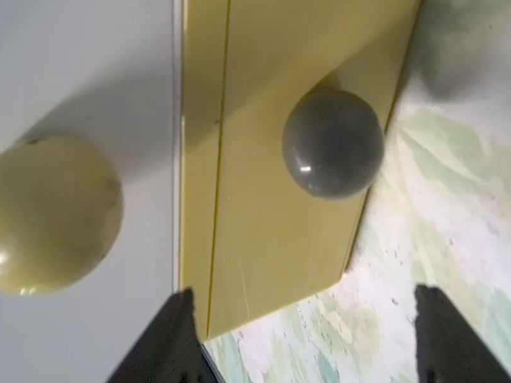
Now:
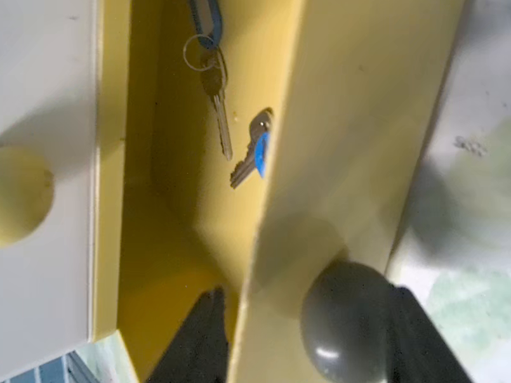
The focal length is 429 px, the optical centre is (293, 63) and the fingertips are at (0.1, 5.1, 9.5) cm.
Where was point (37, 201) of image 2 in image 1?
[94, 230]
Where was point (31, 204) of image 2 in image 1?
[84, 237]
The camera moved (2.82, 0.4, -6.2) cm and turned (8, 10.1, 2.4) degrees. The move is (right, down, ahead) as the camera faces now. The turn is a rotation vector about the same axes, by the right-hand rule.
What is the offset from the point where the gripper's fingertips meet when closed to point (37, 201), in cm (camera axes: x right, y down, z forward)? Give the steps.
Same point in image 1: (94, 230)
Lens distortion: small
Without the rotation = (94, 230) rotated by (-8, -10.1, -2.4) degrees = (-17, 339)
Parallax in y = 339 − 201 = 138 px
Pixels from centre = 339 − 63 = 276 px
Depth = (focal length × move down − pixels from centre × move ahead) ÷ parallax = (429 × 0.4 − 276 × (-6.2)) ÷ 138 = (171.6 − (-1711.2)) ÷ 138 = 1882.8 ÷ 138 = 13.6 cm
Right of the camera ≈ -8.2 cm
Down from the camera ≈ 4.1 cm
Offset = (right, down, depth) − fingertips = (-8.2, 4.1, 13.6) − (0.1, 5.1, 9.5) = (-8.3, -1.0, 4.1) cm
Would closing now pinch that exact spot? no
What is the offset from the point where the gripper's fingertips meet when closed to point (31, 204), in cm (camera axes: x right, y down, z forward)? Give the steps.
Same point in image 1: (84, 237)
Lens distortion: small
Without the rotation = (84, 237) rotated by (-8, -10.1, -2.4) degrees = (-31, 350)
Parallax in y = 350 − 204 = 146 px
Pixels from centre = 350 − 63 = 287 px
Depth = (focal length × move down − pixels from centre × move ahead) ÷ parallax = (429 × 0.4 − 287 × (-6.2)) ÷ 146 = (171.6 − (-1779.4)) ÷ 146 = 1951 ÷ 146 = 13.4 cm
Right of the camera ≈ -8.2 cm
Down from the camera ≈ 4.1 cm
Offset = (right, down, depth) − fingertips = (-8.2, 4.1, 13.4) − (0.1, 5.1, 9.5) = (-8.3, -1.0, 3.9) cm
Would closing now pinch that exact spot? no
